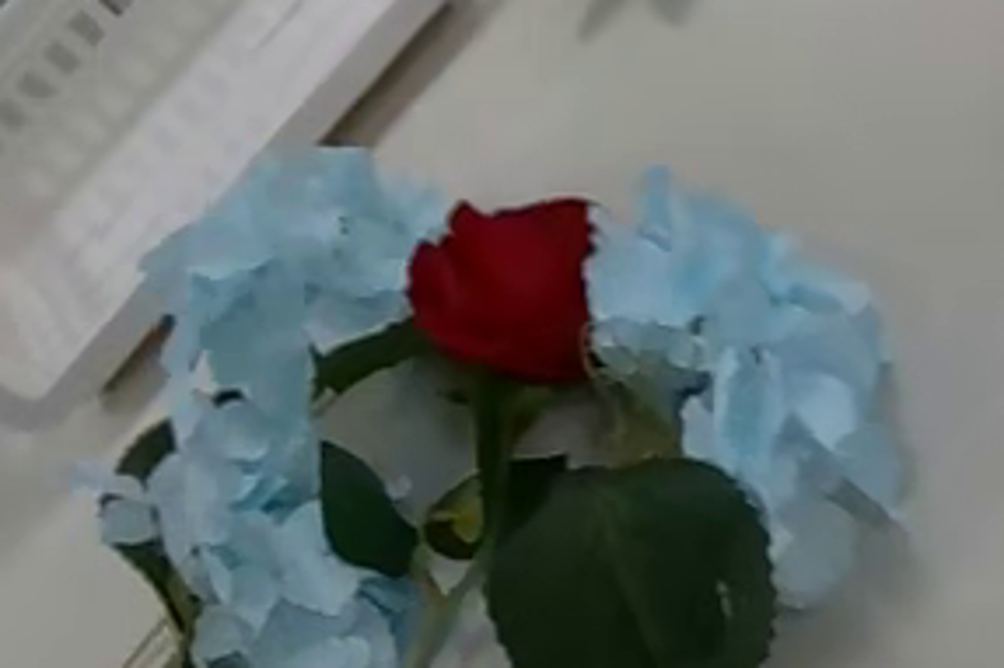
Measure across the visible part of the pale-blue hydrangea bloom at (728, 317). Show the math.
Actual size ≈ 12.2 cm
Edges: (642, 204), (877, 513)
Apparent size = √((877 − 642)² + (513 − 204)²) = 388 px
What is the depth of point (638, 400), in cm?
46.2
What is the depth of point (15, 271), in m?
0.88
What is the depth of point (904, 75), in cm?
52.3
